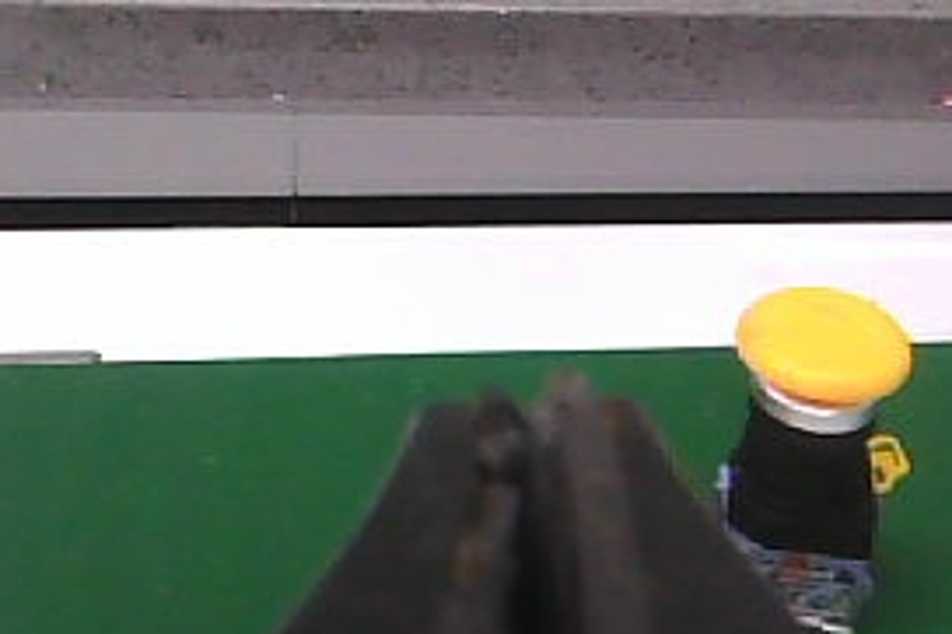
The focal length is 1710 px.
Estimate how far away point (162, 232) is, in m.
0.65
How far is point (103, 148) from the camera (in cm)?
64.3
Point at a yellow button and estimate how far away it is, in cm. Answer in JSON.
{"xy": [820, 345], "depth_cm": 37.9}
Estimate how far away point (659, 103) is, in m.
0.65
